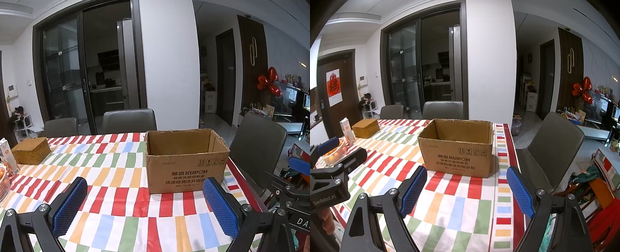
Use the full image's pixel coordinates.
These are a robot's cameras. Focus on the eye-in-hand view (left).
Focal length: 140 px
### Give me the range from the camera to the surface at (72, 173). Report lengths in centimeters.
Roughly 48.0 cm

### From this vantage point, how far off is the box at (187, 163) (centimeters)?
Roughly 34.4 cm

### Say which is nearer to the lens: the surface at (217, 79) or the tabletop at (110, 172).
The tabletop at (110, 172)

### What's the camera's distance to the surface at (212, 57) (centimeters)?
Roughly 328.3 cm

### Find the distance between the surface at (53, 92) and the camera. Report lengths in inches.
Roughly 61.6 in

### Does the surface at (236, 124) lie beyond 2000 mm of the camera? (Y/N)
Y

